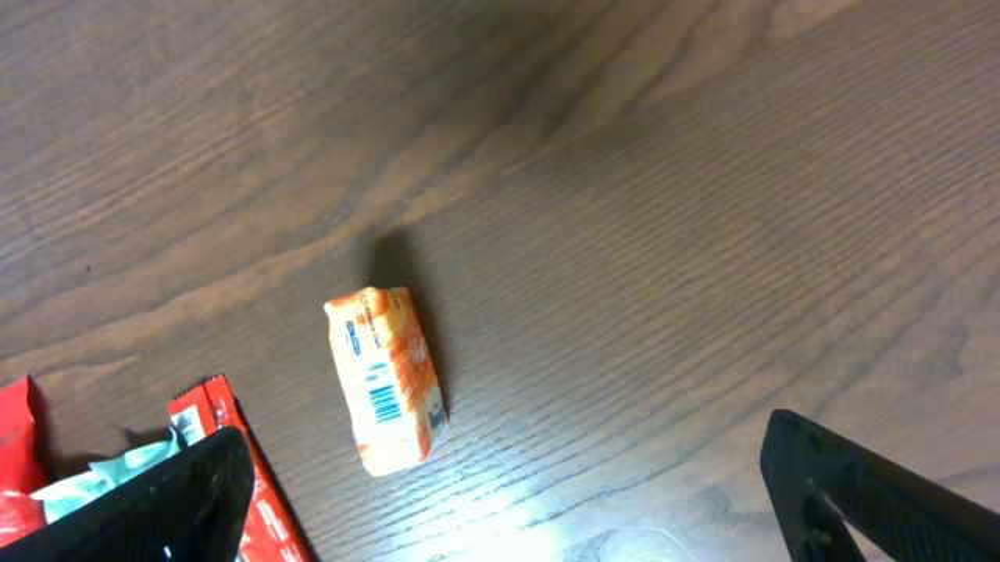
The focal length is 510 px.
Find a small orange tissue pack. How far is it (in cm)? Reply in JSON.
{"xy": [386, 373], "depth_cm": 20.4}
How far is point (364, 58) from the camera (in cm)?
26.2
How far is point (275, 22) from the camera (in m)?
0.267
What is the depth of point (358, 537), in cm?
25.7
